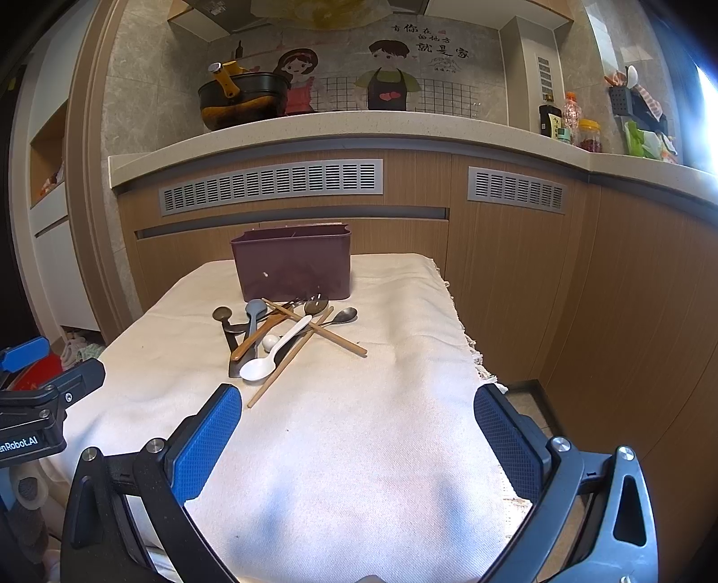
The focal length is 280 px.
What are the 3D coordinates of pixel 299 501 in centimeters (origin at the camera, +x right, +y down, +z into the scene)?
(-4.0, 13.8, 15.6)

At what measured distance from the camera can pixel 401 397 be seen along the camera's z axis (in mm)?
248

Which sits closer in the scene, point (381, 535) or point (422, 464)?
point (381, 535)

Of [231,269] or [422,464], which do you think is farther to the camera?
[231,269]

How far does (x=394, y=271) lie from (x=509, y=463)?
0.47m

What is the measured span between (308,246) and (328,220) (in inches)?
9.36

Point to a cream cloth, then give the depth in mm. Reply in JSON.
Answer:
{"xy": [359, 449], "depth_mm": 199}

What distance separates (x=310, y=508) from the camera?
0.495ft

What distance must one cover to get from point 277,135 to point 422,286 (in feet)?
1.42

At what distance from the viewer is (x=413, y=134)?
18.93 inches

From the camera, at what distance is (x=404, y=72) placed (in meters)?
0.83

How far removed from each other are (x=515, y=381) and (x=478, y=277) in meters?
0.44

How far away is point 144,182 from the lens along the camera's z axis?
1.802 ft

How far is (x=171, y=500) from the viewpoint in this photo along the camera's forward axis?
0.04 meters

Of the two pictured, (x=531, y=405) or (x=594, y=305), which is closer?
(x=594, y=305)

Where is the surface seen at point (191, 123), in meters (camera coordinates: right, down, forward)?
(-0.723, -0.790, 0.853)

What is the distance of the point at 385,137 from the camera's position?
507 millimetres

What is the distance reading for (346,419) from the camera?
0.23 m
